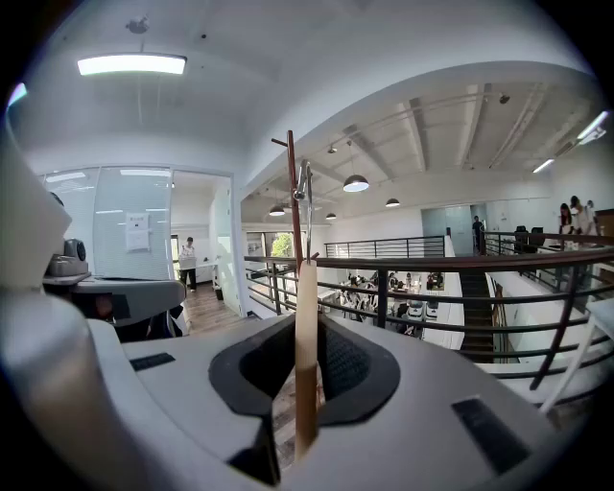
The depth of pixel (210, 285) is 14.3 ft.
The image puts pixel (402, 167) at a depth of 14.9 ft.
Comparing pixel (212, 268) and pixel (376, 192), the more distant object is pixel (376, 192).
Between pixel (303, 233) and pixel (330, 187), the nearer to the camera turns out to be pixel (330, 187).
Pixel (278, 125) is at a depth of 5.0 ft.
